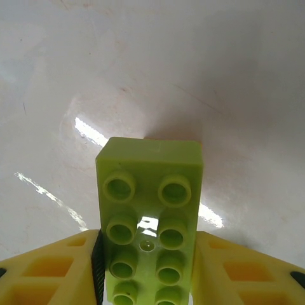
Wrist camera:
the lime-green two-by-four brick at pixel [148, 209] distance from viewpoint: 77 millimetres
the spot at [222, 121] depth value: 122 millimetres
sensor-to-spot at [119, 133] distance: 138 millimetres
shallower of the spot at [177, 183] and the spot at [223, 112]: the spot at [177, 183]
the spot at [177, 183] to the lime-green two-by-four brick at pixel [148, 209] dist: 13 millimetres
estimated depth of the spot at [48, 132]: 149 millimetres
